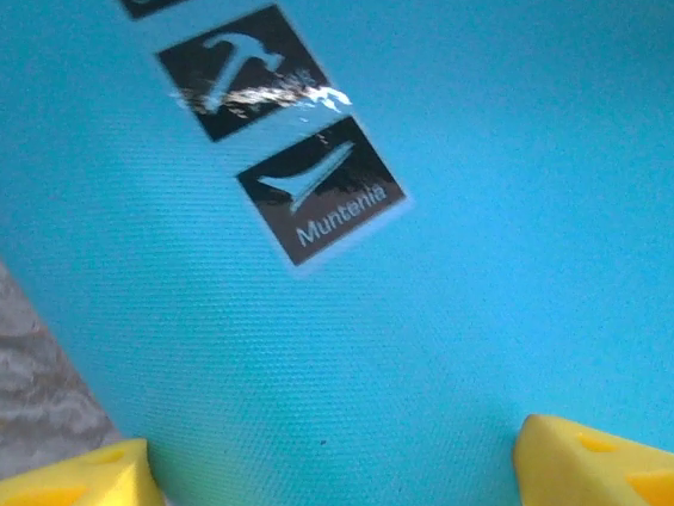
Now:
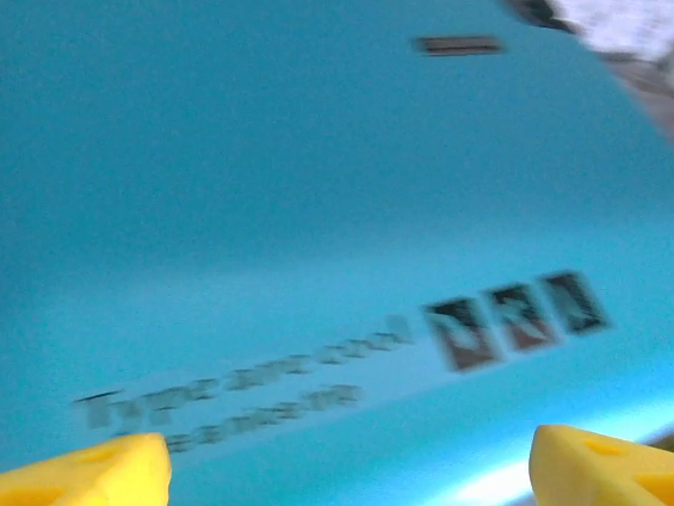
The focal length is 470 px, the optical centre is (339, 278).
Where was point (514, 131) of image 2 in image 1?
out of view
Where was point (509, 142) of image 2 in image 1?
out of view
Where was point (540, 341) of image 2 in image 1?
moved
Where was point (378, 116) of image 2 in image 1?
out of view
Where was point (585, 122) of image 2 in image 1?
out of view
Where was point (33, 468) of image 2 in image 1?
on the gripper
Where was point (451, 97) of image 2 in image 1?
out of view
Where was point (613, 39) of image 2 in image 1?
out of view
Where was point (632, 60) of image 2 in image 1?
out of view
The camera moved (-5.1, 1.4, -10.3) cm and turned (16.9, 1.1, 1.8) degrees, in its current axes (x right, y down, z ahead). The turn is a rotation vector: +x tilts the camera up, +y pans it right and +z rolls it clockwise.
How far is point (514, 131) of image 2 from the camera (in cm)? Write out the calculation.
Match in image 1: out of view, so can't triangulate
Depth ≈ 23.5 cm
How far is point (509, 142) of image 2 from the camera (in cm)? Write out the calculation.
Match in image 1: out of view, so can't triangulate
Depth ≈ 23.0 cm
